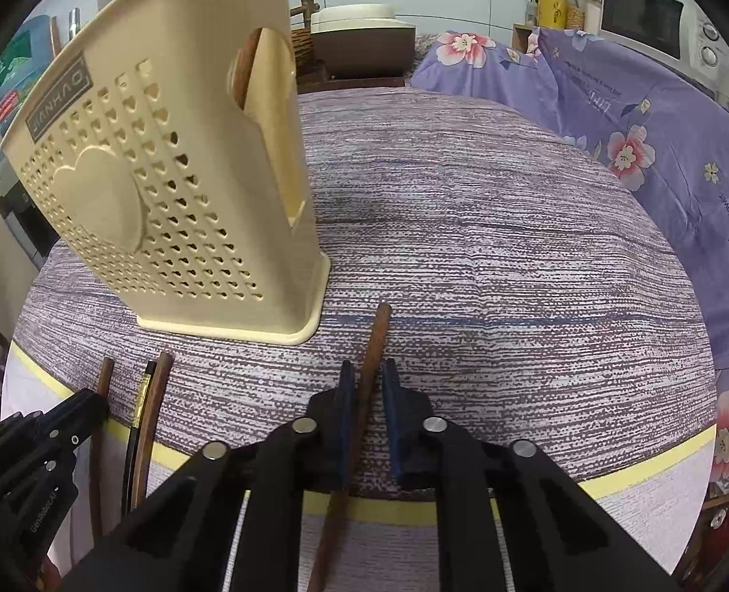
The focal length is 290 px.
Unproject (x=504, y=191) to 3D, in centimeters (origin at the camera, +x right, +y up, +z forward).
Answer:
(11.3, 8.4, 20.7)

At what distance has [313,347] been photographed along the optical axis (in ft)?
0.463

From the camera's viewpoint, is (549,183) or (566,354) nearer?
(566,354)

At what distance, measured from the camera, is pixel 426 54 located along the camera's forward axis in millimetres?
500

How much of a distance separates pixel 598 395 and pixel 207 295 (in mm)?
194

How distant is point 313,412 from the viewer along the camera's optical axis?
0.085 metres

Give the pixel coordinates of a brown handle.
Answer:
(246, 73)

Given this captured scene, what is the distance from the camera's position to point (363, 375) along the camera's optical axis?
12.8 cm

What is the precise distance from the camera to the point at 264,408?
12.4cm

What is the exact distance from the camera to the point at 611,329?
12.4 cm

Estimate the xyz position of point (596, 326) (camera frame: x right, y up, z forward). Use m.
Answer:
(0.132, -0.018, 0.128)

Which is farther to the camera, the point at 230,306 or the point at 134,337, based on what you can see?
the point at 134,337

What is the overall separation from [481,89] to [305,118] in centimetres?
42.3

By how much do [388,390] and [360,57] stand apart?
2.150 ft

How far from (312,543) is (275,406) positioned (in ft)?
0.214

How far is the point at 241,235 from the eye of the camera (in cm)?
8.6

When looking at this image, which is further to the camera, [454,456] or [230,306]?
[230,306]

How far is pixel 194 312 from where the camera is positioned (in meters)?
0.132
